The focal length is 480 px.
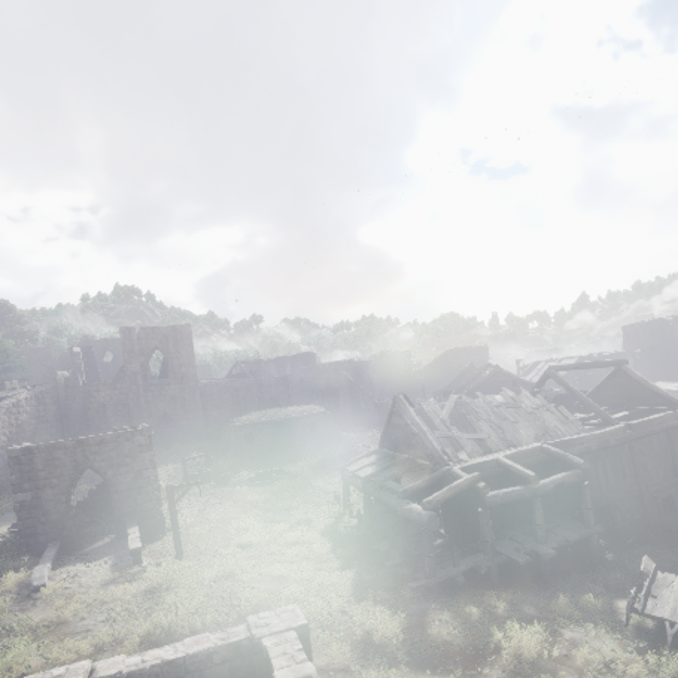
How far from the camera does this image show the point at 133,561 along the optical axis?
19.3 metres

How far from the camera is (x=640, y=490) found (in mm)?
20616

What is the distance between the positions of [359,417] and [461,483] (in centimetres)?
3543

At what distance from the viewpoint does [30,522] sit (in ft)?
72.6

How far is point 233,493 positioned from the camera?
31339 mm

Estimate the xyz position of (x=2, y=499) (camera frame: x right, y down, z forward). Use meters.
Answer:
(-21.44, 10.59, 31.13)

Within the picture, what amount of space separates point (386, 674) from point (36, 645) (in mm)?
10420

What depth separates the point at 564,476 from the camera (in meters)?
17.5

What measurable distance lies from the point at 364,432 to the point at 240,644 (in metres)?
37.2

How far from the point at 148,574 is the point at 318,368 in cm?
6024

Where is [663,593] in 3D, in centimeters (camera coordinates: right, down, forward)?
(1005, 791, 1320)

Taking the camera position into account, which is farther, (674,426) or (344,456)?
(344,456)

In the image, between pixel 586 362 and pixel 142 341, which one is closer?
pixel 586 362

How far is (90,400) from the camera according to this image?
42.4 metres

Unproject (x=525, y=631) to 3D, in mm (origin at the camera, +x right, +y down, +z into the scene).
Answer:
(5456, 8594, 12661)

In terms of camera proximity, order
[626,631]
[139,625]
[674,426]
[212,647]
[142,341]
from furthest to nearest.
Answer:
[142,341], [674,426], [139,625], [626,631], [212,647]

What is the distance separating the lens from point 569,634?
40.9ft

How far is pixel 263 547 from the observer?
72.3 feet

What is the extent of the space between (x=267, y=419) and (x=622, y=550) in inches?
1093

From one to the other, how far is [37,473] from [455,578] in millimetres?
19366

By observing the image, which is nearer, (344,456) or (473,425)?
(473,425)

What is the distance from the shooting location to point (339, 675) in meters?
11.8

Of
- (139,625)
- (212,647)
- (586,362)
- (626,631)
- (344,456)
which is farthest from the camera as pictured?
(344,456)
